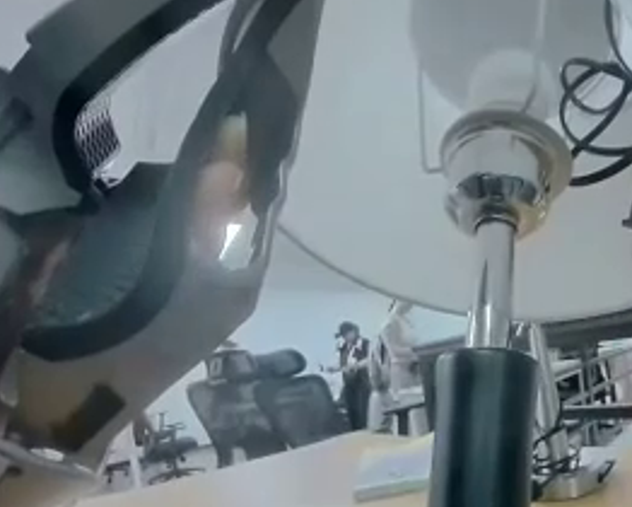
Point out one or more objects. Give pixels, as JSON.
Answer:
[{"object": "bulb socket", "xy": [490, 175]}, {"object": "black stem", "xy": [476, 452]}]

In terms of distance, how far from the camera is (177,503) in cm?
65.8

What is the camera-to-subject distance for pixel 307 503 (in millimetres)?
548

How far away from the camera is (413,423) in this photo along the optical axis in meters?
1.64

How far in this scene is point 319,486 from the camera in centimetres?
62.9

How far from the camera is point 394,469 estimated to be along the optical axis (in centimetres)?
57.4

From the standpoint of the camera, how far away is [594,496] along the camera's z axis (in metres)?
0.29

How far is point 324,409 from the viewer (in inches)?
69.40
